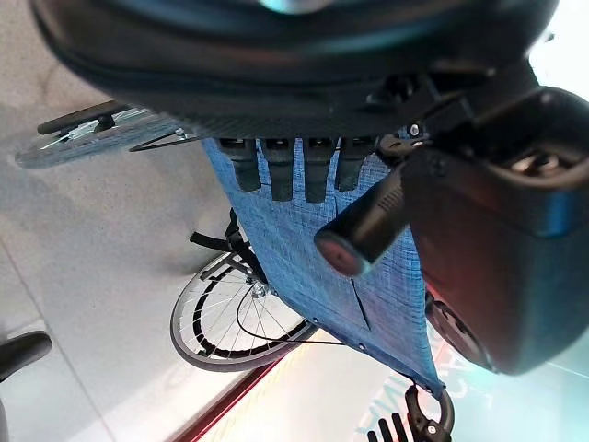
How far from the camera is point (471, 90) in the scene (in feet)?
0.172

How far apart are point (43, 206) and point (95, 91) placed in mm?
280

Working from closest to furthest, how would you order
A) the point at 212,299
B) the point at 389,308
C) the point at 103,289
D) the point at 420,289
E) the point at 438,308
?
the point at 438,308 → the point at 420,289 → the point at 389,308 → the point at 103,289 → the point at 212,299

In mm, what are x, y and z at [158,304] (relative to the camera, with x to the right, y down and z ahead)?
(-446, 227, 833)

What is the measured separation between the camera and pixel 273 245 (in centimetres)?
53.1

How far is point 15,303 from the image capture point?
59.4 cm

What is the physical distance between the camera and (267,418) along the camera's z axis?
1147 millimetres

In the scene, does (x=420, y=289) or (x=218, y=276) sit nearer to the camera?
(x=420, y=289)

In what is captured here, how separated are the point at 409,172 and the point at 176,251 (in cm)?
88.7

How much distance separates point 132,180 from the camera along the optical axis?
0.723 m

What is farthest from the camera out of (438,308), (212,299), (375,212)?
(212,299)

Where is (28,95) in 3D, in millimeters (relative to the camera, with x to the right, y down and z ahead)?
(-561, -267, 552)

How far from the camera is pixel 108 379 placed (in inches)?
30.08

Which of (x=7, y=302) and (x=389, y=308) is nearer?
(x=389, y=308)

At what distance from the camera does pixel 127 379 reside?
2.634 feet

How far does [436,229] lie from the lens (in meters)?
0.067

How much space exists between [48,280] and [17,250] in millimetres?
90

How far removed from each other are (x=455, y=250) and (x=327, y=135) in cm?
4.2

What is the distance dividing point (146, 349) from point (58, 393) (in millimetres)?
211

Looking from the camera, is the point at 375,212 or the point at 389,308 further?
the point at 389,308

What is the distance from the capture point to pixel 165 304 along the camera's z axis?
848 mm

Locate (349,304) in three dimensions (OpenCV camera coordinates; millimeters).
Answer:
(71, 128, 471)

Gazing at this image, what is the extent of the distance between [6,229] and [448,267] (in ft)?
2.700
